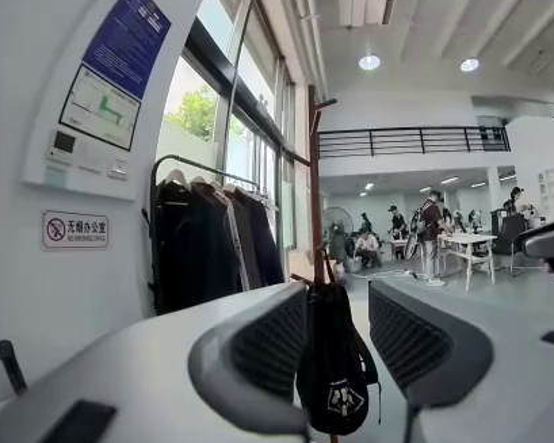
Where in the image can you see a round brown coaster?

not in this picture

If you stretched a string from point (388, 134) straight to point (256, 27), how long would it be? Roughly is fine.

approximately 14 ft

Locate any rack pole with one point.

(314, 193)

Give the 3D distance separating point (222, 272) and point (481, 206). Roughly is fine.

approximately 23 ft

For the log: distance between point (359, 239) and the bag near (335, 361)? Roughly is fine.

approximately 14 ft

